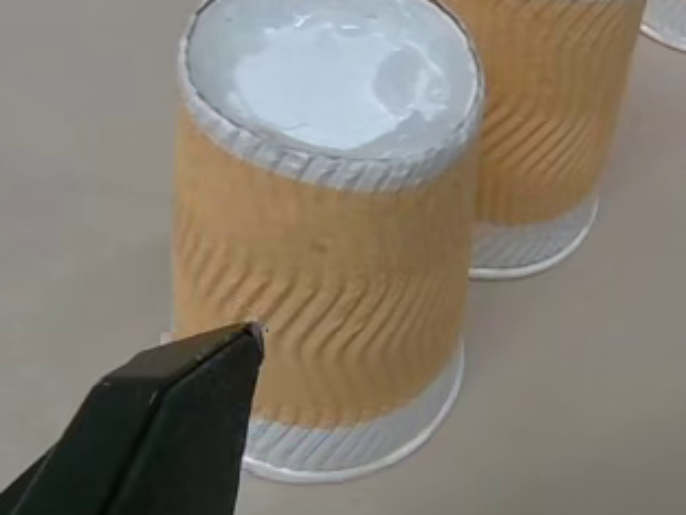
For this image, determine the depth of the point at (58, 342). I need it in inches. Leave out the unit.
8.4

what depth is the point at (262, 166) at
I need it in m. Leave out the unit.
0.138

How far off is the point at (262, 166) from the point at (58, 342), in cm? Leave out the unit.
9.8

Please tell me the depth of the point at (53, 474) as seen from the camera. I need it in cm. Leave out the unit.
6.9

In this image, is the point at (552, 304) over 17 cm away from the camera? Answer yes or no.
yes

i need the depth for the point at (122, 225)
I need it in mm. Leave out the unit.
237

